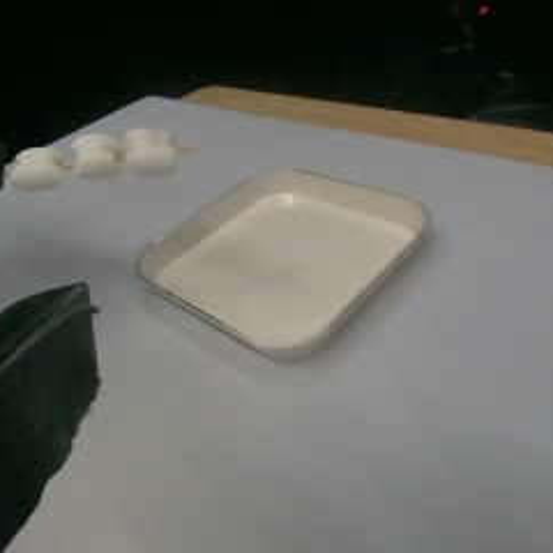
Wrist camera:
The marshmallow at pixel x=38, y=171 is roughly 2.3 cm across.
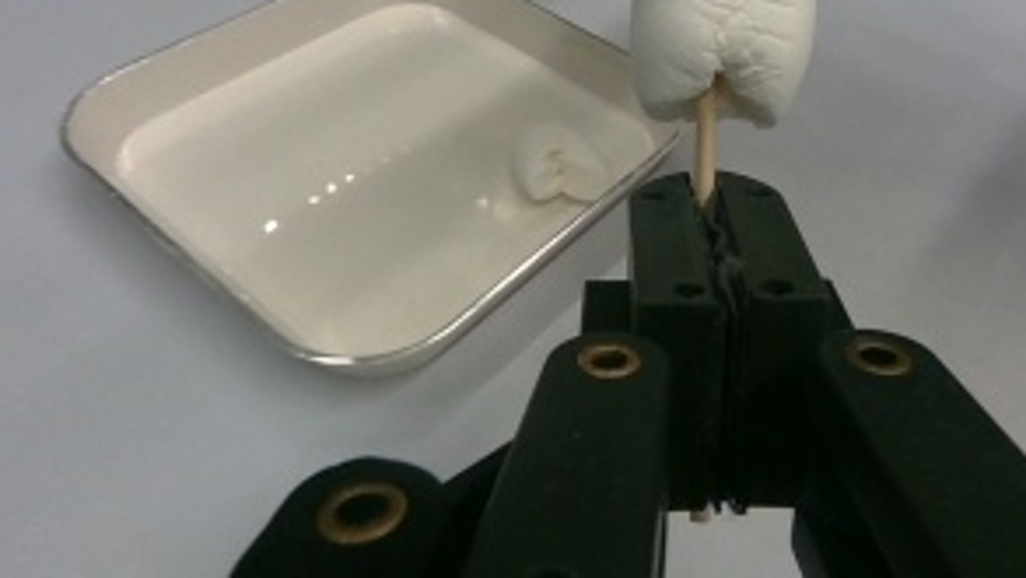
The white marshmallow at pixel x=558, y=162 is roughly 2.9 cm across.
